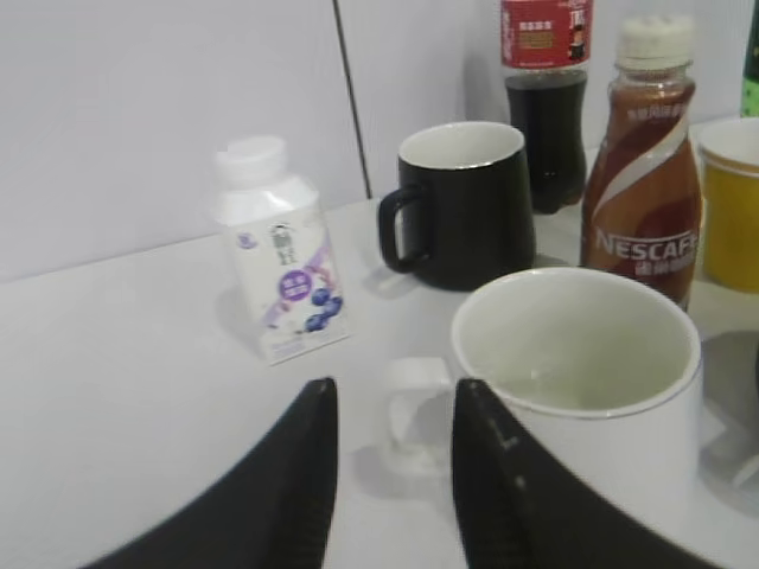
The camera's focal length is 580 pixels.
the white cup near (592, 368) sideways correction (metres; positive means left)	-0.08
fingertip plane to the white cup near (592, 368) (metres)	0.11
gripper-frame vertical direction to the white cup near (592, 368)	down
